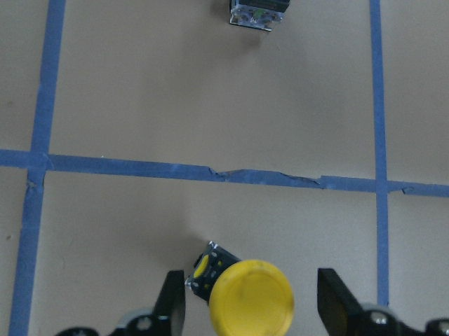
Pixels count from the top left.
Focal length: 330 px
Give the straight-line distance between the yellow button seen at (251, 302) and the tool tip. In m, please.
0.021 metres
